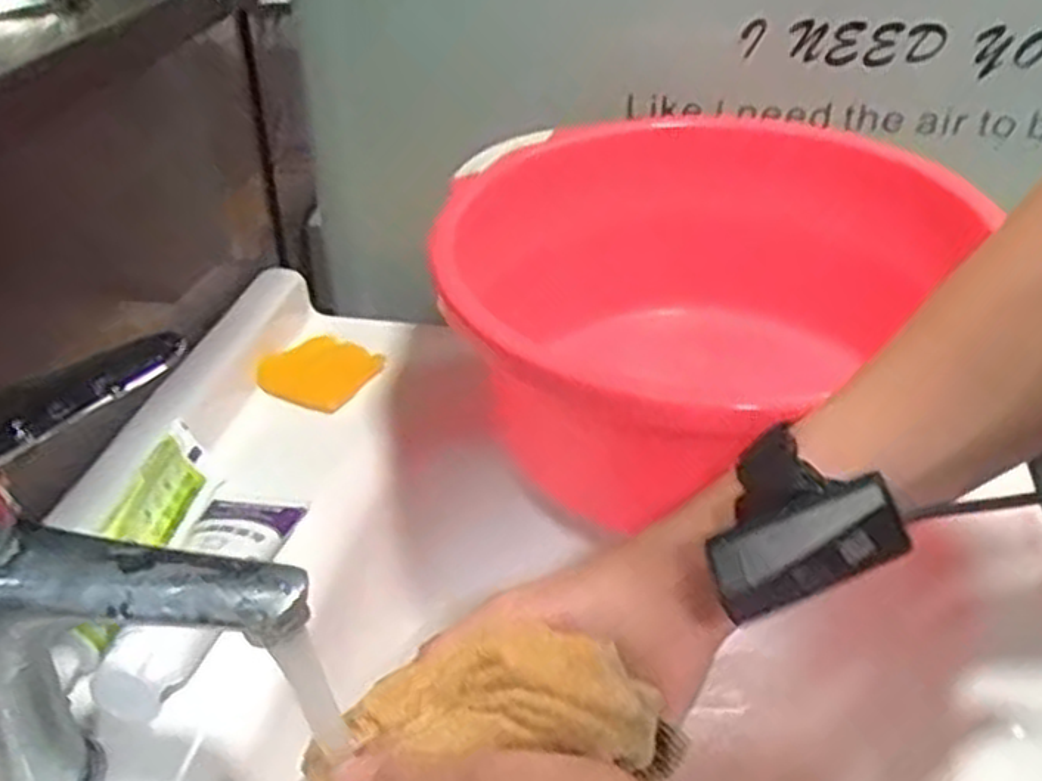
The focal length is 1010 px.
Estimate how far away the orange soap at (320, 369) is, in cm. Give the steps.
Opposite edges: (256, 382), (384, 357)
Physical span ≈ 8.7 cm
Span in pixels = √((384 - 256)² + (382 - 357)²) = 130 px
Distance = focal length × physical span / span in pixels = 1010 × 8.7 / 130 = 67.6 cm
